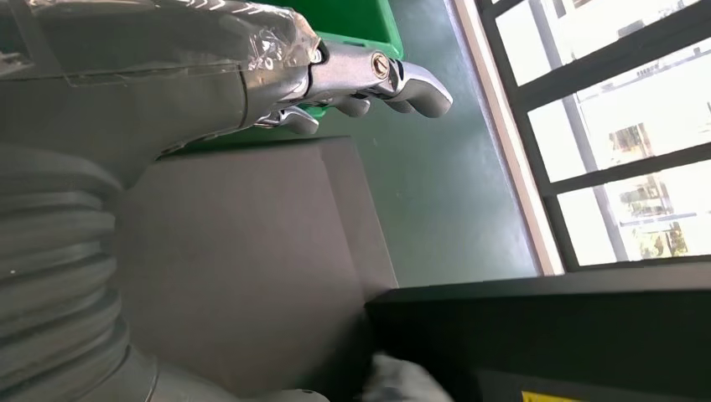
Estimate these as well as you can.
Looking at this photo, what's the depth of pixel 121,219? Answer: Somewhere near 0.189 meters.
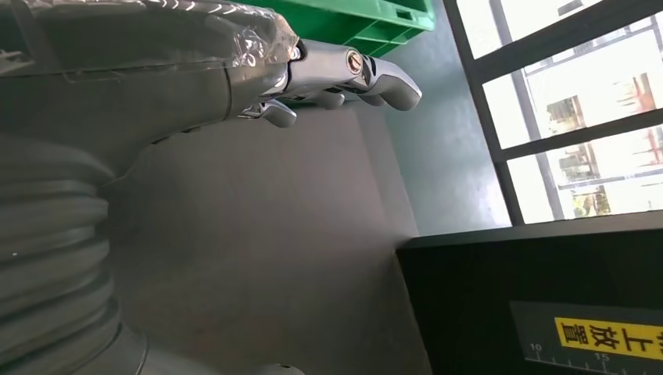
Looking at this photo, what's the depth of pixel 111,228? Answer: Somewhere near 0.148 meters.
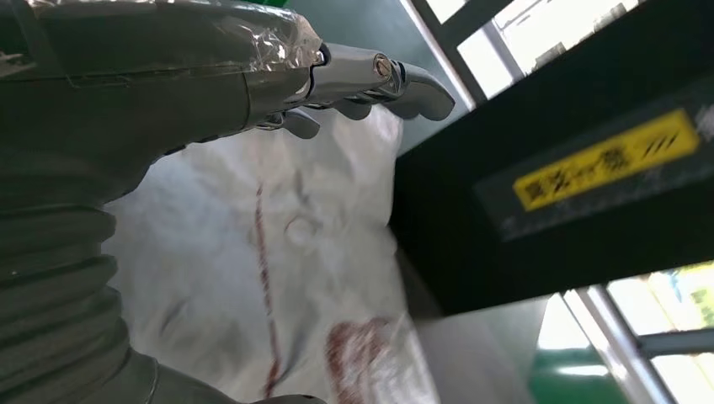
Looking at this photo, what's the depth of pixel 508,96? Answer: Somewhere near 0.207 meters.
